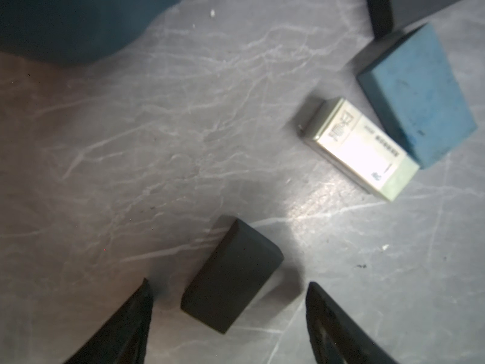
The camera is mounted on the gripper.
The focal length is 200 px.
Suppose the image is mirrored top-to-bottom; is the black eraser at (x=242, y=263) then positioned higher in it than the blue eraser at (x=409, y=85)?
yes
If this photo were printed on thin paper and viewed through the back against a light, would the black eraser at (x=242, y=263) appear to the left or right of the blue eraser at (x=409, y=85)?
right
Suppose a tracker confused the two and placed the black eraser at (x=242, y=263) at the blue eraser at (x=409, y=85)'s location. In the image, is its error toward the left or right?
right
